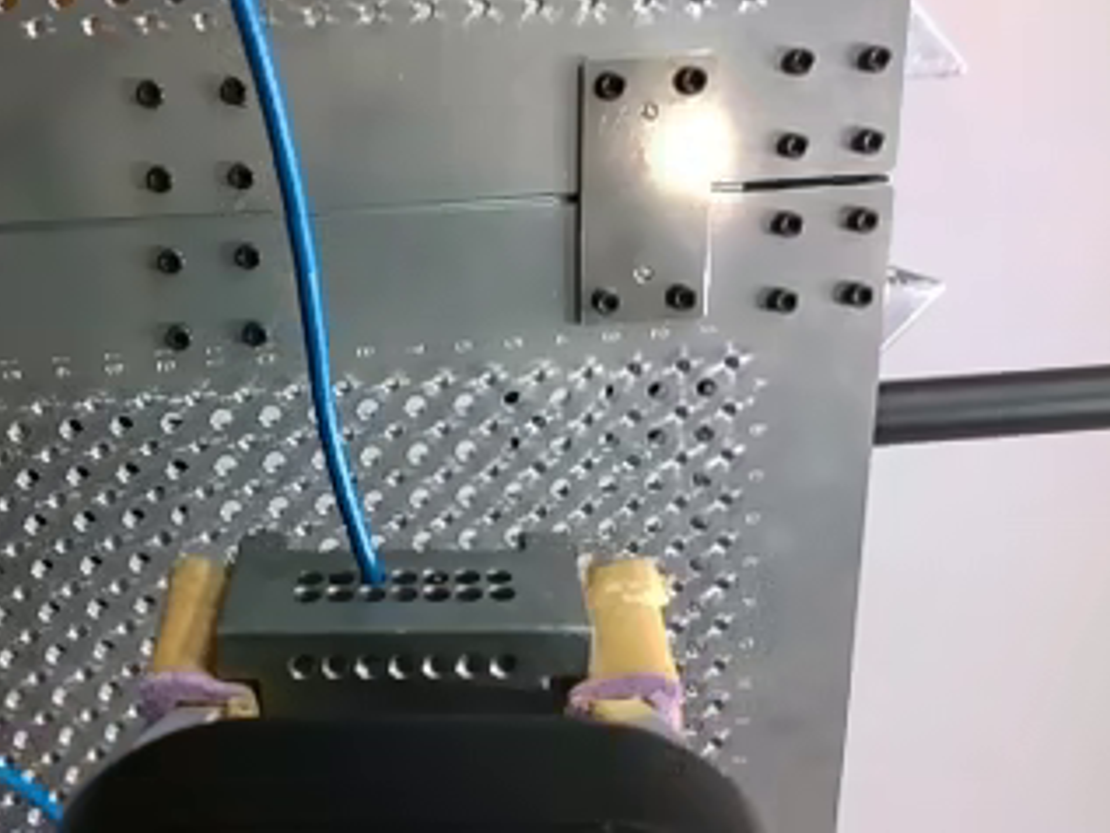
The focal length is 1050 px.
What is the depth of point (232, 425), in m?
0.429
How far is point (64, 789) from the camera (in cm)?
47.6
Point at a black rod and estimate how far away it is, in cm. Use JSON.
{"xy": [999, 404], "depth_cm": 47.7}
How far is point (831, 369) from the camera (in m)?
0.436
